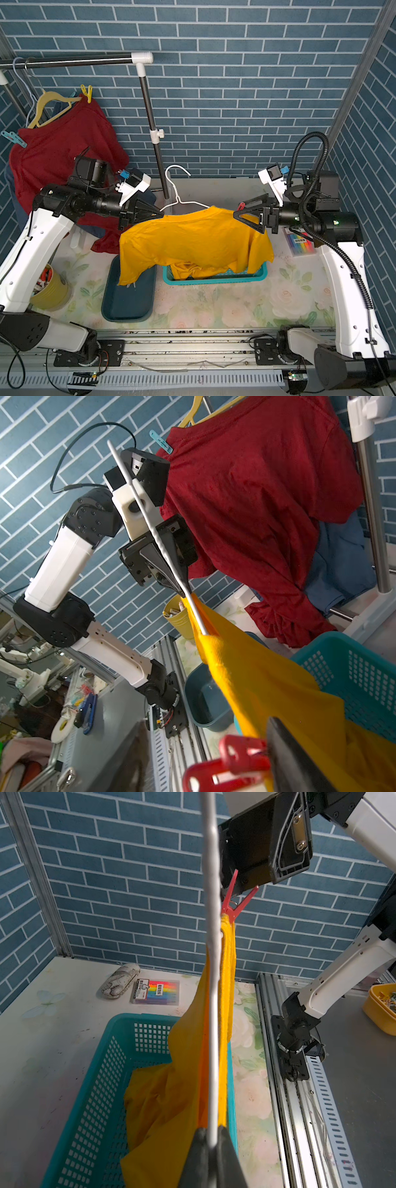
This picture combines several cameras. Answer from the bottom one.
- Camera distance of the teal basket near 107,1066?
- Around 0.430 metres
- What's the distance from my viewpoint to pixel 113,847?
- Around 0.635 metres
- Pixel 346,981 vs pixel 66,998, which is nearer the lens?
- Pixel 346,981
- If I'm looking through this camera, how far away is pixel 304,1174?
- Around 0.386 metres
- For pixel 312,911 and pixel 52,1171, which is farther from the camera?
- Pixel 312,911
